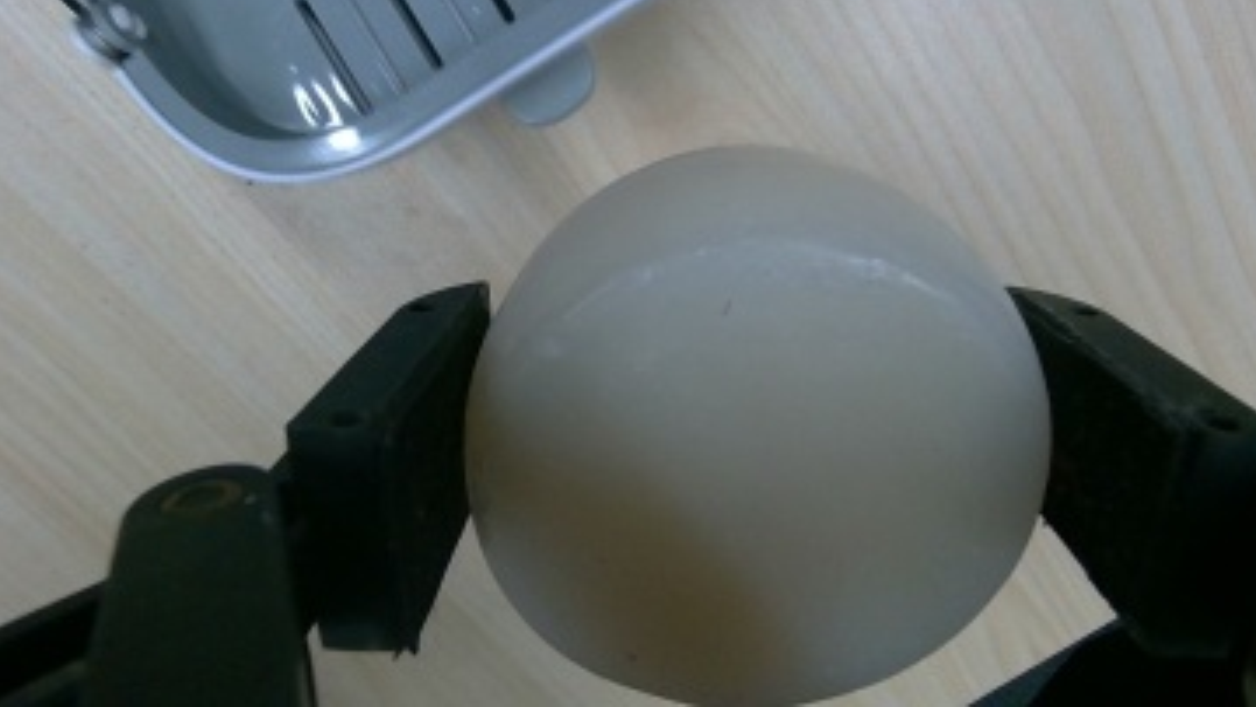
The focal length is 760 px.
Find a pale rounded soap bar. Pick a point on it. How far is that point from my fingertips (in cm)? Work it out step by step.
Where the fingertips would meet: at (737, 330), depth ~ 11.2 cm
Pale rounded soap bar: at (757, 407), depth ~ 7.5 cm
Ahead = object depth - fingertip depth = 7.5 - 11.2 = -3.7 cm
Right of the fingertips ~ -0.1 cm
Down from the fingertips ~ 0.5 cm
Total distance = sqrt(ahead**2 + right**2 + down**2) = sqrt((-3.7)**2 + (-0.1)**2 + 0.5**2) = 3.7 cm
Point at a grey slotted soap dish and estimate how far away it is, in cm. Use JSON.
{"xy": [316, 5], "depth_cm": 15.1}
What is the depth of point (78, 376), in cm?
20.1
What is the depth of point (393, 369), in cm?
7.5
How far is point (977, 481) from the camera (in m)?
0.08
